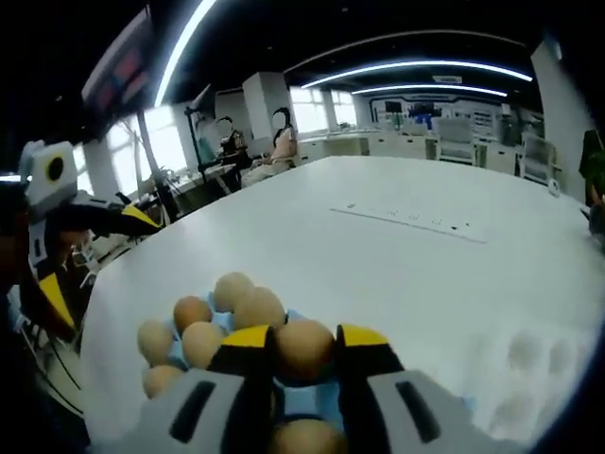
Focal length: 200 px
depth reading for the point at (310, 115): 5.00 m.
the point at (290, 130)-the point at (255, 136) closer to camera: The point at (290, 130).
real distance the point at (290, 148) to the point at (200, 159): 0.99 m.
Euclidean the point at (164, 122)–the point at (310, 115): 3.91 m.
